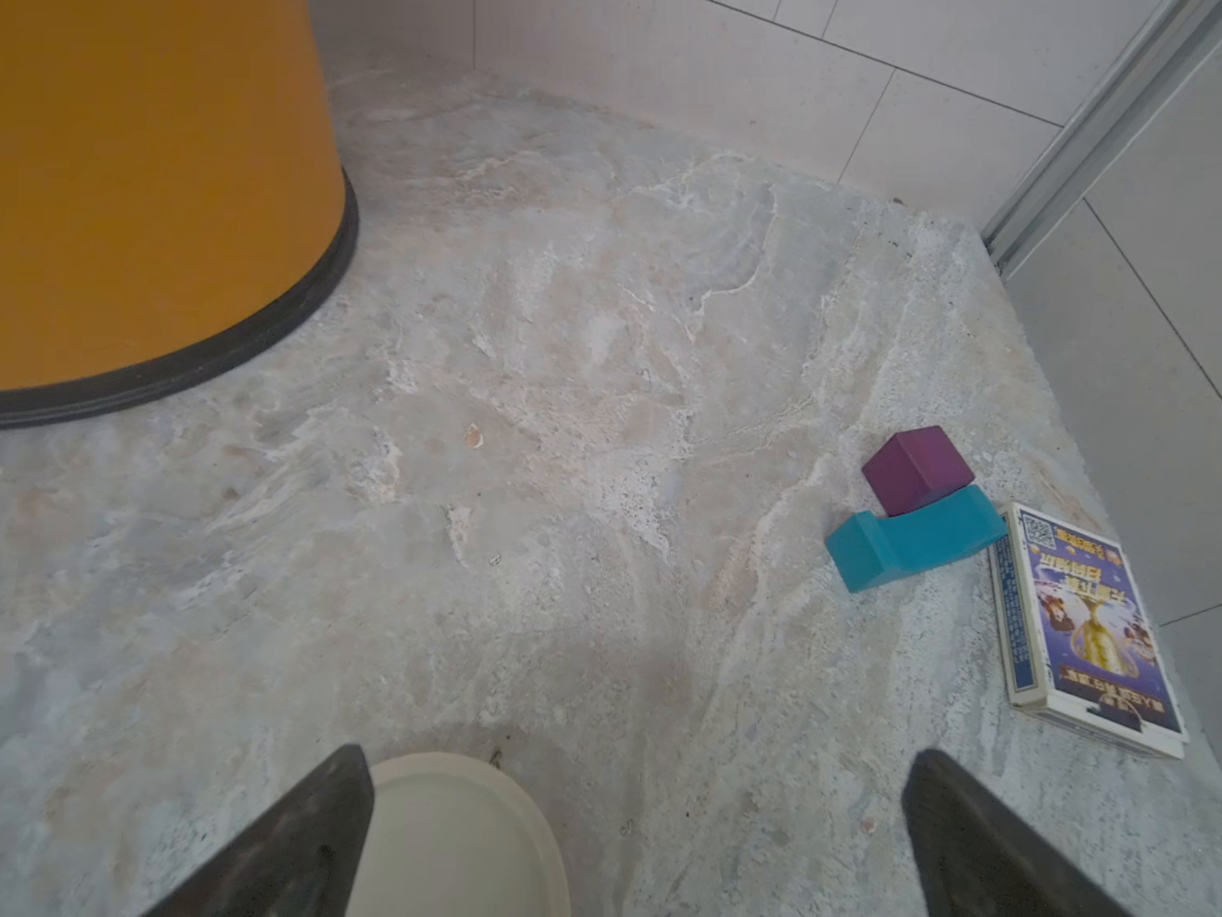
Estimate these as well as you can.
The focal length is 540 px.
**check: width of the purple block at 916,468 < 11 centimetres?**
Yes.

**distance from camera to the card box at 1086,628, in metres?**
0.24 metres.

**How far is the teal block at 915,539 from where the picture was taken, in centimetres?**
25 centimetres.

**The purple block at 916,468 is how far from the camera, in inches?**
10 inches.

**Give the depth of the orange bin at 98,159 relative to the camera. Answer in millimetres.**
166 millimetres.

